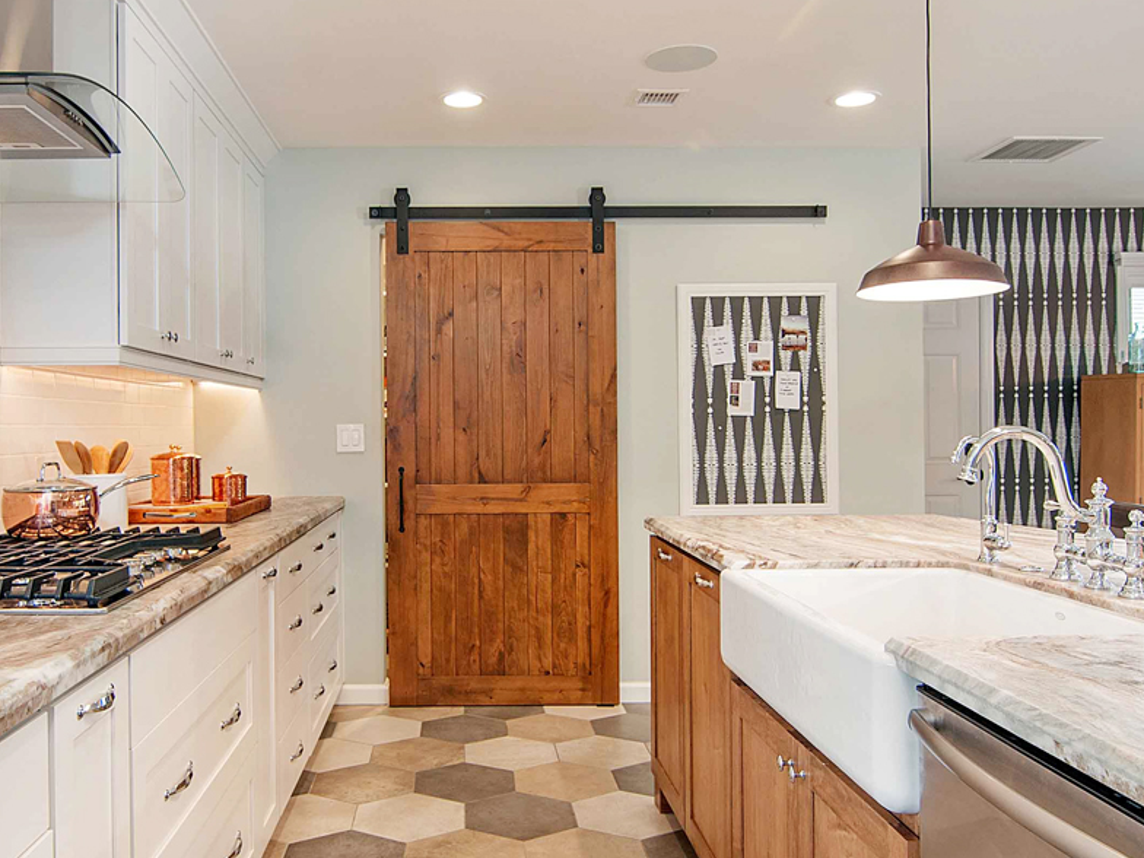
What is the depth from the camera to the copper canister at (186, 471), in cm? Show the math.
Opposite edges: (176, 446), (178, 504)
Actual size across the view ≈ 19.8 cm
Size in the image = √((178 − 176)² + (504 − 446)²) = 58 px
Focal length ≈ 920 px
Distance = focal length × actual size ÷ size in the image = 920 × 19.8 ÷ 58 = 314.1 cm
